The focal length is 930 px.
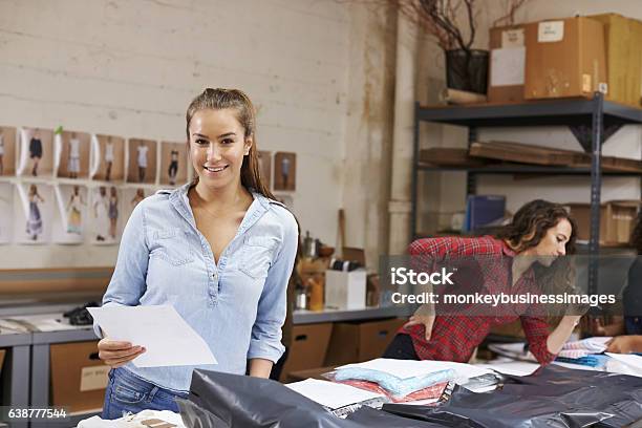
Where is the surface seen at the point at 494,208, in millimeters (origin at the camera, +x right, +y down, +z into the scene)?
(1009, -34, 5387)

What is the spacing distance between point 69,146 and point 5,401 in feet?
4.22

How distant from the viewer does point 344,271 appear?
491 cm

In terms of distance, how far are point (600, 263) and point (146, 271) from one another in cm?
287

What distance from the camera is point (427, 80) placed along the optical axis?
5.81 m

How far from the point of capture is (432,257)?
3227 mm

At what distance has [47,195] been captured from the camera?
4.39m

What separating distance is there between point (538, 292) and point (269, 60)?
258 cm

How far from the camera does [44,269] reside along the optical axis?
4.35 metres

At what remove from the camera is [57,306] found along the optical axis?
439 cm

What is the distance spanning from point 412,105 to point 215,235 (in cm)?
338

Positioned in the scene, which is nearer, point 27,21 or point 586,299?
point 586,299

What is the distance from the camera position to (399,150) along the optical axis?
5.57m

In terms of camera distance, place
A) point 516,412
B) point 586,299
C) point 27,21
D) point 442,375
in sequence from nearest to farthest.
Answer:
point 516,412 → point 442,375 → point 586,299 → point 27,21

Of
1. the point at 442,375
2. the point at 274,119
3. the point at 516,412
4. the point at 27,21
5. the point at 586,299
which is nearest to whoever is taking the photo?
the point at 516,412

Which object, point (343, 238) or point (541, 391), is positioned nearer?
point (541, 391)

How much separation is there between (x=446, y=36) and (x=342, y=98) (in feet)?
2.41

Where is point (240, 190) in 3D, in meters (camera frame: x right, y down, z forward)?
(-0.21, -0.06, 2.46)

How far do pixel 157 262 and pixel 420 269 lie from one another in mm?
1243

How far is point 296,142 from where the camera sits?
5465 millimetres

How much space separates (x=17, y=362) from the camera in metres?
3.77

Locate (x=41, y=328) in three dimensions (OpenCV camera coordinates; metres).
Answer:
(-1.17, 0.48, 3.88)

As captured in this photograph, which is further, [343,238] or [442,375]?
[343,238]
